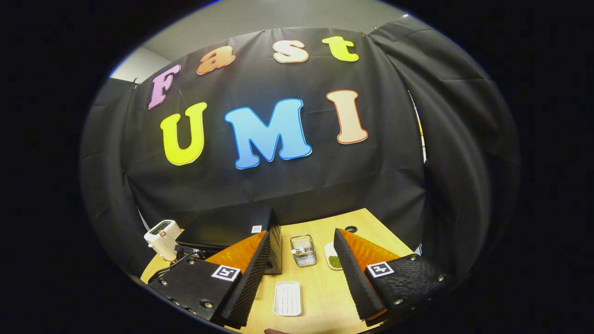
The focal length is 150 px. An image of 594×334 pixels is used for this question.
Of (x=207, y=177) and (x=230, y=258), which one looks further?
(x=207, y=177)

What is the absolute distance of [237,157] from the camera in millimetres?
574

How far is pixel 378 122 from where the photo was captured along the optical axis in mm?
599

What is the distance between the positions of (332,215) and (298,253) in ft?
1.086

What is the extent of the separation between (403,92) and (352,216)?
0.795 m

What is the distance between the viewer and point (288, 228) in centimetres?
63.7

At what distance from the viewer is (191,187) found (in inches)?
22.25

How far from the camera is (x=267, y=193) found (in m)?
0.617

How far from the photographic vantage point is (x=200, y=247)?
304mm

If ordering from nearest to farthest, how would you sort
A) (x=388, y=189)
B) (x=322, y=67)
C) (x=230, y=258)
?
(x=230, y=258), (x=322, y=67), (x=388, y=189)

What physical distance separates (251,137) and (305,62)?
47.0cm

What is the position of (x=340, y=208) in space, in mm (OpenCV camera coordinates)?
(206, 207, 672)

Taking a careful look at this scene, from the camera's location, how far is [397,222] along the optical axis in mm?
629

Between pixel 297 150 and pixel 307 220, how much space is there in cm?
36.6

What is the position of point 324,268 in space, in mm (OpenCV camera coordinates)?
(84, 356, 371)

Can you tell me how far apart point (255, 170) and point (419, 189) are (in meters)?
0.850

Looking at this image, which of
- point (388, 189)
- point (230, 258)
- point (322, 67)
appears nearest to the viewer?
point (230, 258)

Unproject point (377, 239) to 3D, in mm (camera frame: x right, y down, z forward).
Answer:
(295, 292, 441)

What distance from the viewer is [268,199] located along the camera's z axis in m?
0.623

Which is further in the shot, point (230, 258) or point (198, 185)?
point (198, 185)

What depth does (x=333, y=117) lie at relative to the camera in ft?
1.902

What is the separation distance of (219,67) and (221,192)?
68.0cm
